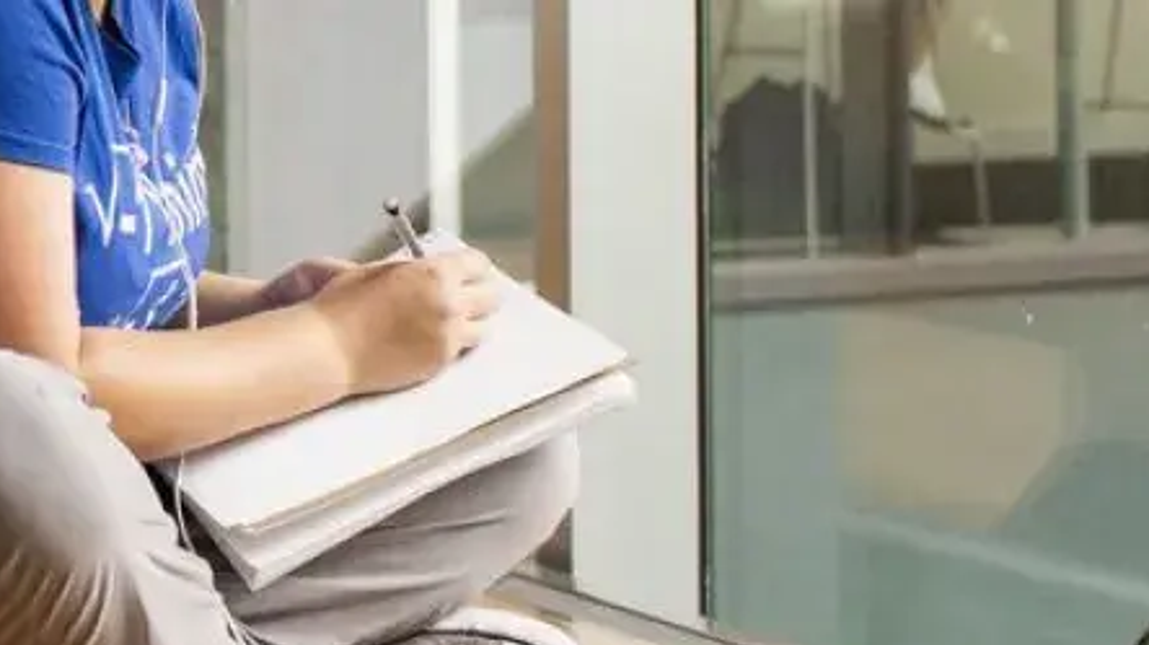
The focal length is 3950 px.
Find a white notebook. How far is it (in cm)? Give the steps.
Location: (402, 439)
Endpoints: (210, 527), (609, 340)
Apparent size = sqrt((609 - 210)^2 + (527 - 340)^2) = 441 px
Physical size ≈ 25.0 cm
Depth = focal length * physical size / apparent size = 3950 * 25.0 / 441 = 223.9 cm
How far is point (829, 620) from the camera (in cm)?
298.9
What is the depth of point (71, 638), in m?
2.024
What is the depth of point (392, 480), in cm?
224.1
